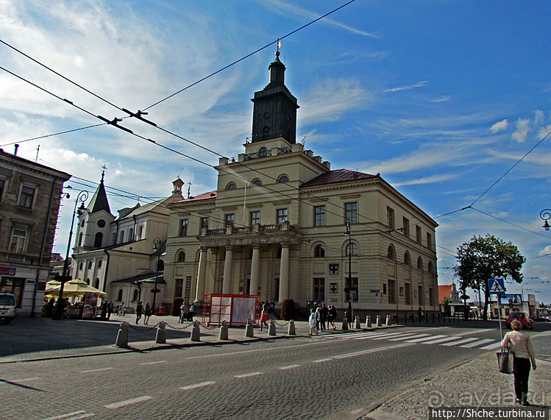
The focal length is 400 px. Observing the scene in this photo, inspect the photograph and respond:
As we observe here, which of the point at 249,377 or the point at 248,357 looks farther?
the point at 248,357

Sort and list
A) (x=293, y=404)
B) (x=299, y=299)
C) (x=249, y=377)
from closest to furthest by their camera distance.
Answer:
(x=293, y=404), (x=249, y=377), (x=299, y=299)

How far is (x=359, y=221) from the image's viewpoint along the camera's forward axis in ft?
127

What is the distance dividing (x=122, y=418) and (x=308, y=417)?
287cm

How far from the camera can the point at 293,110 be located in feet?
163

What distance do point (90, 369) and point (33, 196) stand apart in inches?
965

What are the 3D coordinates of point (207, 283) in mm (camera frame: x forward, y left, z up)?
(45562, 7711, -8382)

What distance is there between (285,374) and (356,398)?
267 cm

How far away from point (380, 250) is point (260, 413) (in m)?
32.8

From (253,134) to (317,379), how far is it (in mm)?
41925

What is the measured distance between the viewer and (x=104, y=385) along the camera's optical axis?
817 cm

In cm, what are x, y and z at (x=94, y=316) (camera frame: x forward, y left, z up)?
(3100, 1403, -827)

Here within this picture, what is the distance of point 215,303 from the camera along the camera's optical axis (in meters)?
26.7

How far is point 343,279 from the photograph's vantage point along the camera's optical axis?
38.1 meters

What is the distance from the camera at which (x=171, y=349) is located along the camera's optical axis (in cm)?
1523

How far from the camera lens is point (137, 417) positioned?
6.12 meters

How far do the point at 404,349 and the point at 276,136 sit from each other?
34.3 m

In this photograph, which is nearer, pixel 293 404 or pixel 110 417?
pixel 110 417

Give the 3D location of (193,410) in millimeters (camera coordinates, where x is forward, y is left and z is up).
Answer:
(6566, 1341, -3286)

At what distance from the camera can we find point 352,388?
8.53 metres

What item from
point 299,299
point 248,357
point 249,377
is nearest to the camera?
point 249,377

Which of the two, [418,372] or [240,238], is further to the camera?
[240,238]

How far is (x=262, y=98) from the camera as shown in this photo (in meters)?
48.7
